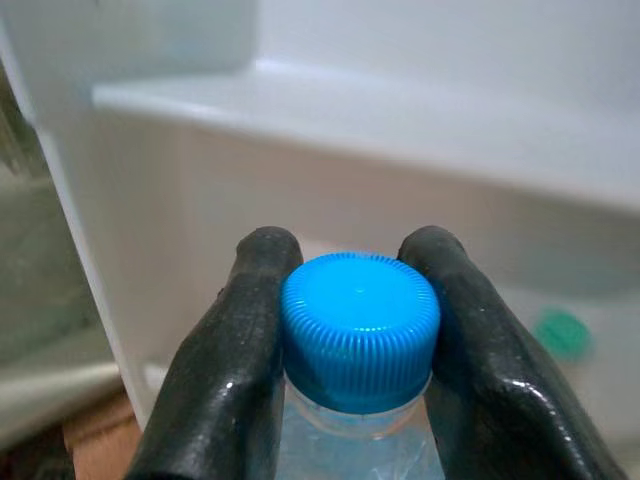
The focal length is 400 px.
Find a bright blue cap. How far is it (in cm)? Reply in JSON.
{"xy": [360, 329], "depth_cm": 6.4}
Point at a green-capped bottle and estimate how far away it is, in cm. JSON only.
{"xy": [563, 335], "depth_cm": 22.4}
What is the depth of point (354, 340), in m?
0.063
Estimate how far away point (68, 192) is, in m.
0.196
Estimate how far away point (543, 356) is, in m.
0.061
